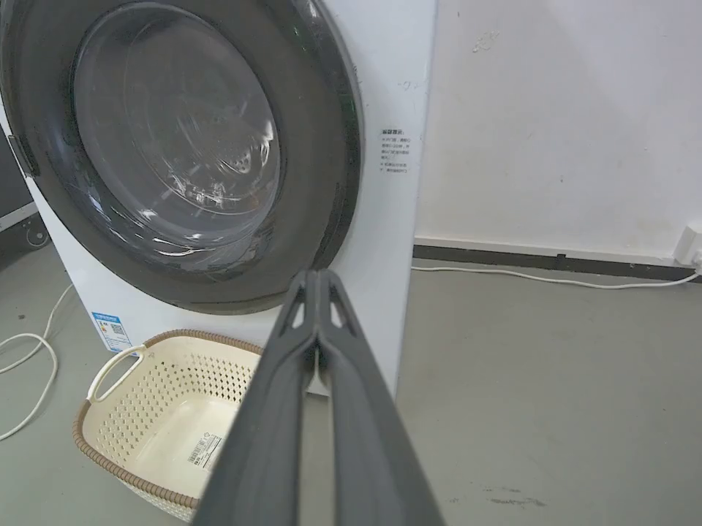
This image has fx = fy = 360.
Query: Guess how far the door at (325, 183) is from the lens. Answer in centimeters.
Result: The door at (325, 183) lies at roughly 37.8 centimeters from the camera.
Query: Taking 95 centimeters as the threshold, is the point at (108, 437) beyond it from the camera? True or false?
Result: False
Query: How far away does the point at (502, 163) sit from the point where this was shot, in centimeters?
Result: The distance between the lens and the point at (502, 163) is 89.7 centimeters.
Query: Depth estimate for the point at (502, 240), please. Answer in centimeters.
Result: The camera is separated from the point at (502, 240) by 99.9 centimeters.
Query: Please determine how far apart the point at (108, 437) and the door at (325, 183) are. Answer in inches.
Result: The 3D distance between the point at (108, 437) and the door at (325, 183) comes to 20.0 inches.
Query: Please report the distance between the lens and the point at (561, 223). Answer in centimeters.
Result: The distance from the camera to the point at (561, 223) is 95.0 centimeters.
